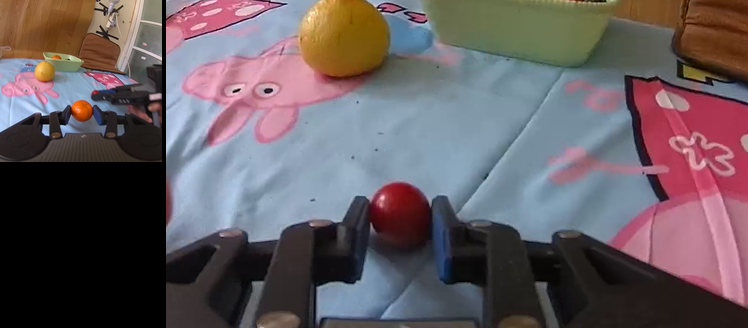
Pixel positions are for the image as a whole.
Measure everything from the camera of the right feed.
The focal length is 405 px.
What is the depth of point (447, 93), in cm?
21.1
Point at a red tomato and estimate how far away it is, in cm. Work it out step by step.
Pixel: (399, 211)
Edge pixels: (400, 182), (400, 249)
Span in the image = 249 - 182 = 67 px
Real span ≈ 2.0 cm
Depth = focal length * real span / span in the image = 405 * 2.0 / 67 = 12.1 cm
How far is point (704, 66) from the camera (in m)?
0.214
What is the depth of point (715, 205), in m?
0.118
